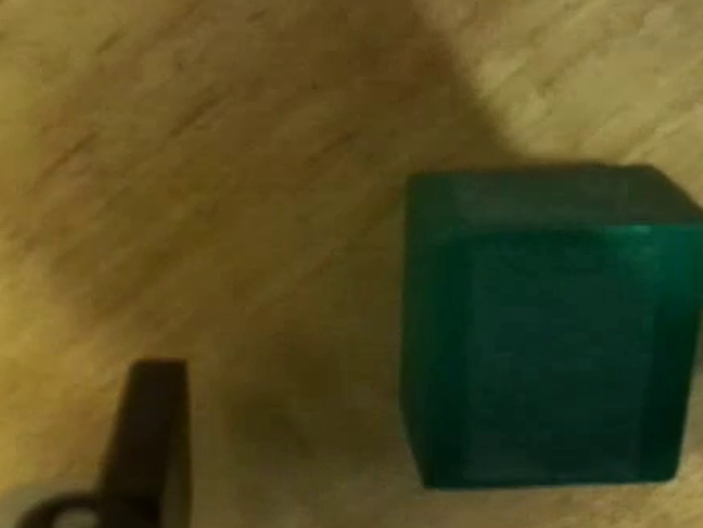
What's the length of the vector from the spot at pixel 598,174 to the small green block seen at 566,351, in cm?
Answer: 3.3 cm.
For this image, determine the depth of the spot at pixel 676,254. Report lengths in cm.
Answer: 14.8 cm.
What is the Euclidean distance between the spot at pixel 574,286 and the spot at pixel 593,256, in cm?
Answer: 0.4 cm.
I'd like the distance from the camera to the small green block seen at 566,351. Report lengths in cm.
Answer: 15.2 cm.
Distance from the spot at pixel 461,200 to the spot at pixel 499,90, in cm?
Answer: 2.5 cm.
